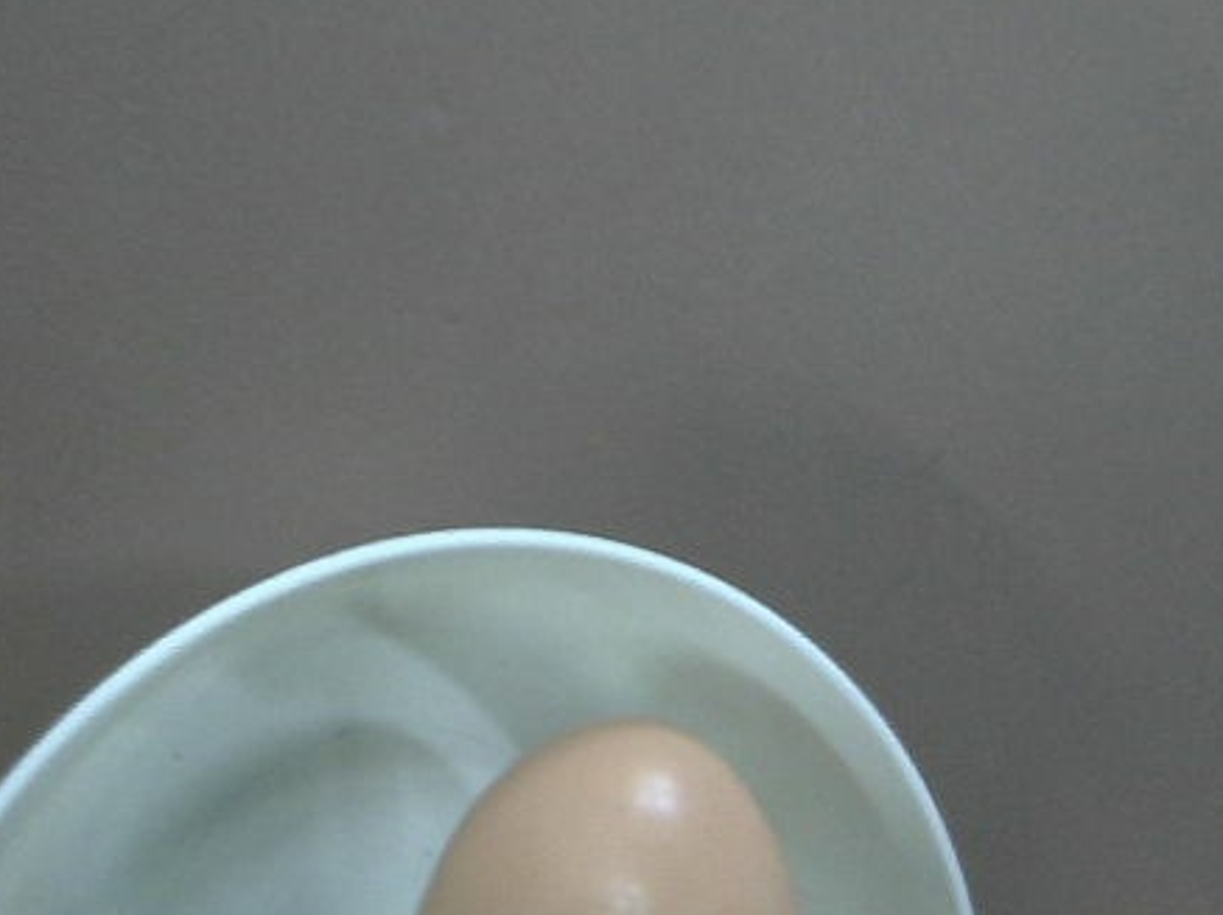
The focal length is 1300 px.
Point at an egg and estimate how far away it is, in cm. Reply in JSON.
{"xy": [619, 849], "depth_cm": 14.0}
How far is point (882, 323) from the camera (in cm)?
21.5
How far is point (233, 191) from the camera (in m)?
0.18
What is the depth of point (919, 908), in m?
0.17
